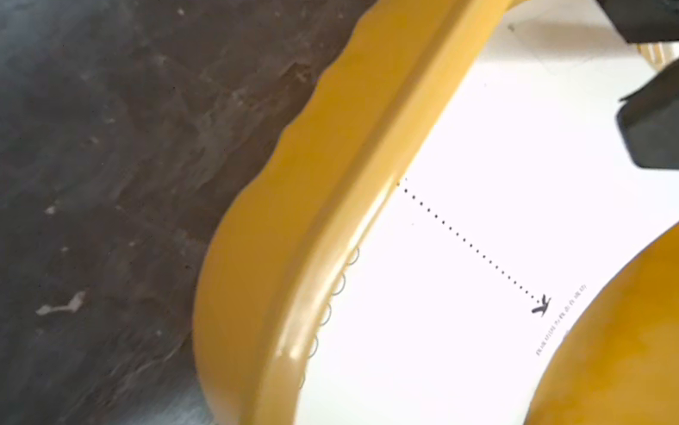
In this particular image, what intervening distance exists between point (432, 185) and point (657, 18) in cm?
6.5

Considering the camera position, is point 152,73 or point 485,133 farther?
point 485,133

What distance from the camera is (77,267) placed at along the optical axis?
0.118 meters

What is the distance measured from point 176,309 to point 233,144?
36 millimetres

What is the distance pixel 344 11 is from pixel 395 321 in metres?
0.071

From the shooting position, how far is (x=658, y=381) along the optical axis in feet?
0.572

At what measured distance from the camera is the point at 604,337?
191 millimetres

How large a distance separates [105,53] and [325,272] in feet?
0.242

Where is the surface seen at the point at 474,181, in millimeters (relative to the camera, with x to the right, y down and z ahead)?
(34, -7, 142)

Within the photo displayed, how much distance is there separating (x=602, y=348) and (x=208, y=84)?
0.150 meters

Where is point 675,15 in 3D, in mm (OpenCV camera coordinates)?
(79, -43, 127)

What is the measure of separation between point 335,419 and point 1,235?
7.7 centimetres

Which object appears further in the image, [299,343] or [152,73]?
[152,73]

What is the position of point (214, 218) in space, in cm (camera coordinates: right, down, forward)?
(-2.6, 0.1, 13.0)

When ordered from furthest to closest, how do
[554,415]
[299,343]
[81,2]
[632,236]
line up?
[554,415], [632,236], [81,2], [299,343]

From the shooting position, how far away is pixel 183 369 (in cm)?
13.1

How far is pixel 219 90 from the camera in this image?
0.127 meters

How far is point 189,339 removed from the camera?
131 millimetres

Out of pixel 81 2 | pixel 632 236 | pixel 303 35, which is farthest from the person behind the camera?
pixel 632 236

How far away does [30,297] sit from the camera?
115 millimetres

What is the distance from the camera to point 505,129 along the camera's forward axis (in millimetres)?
141

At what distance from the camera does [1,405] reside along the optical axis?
0.376 ft
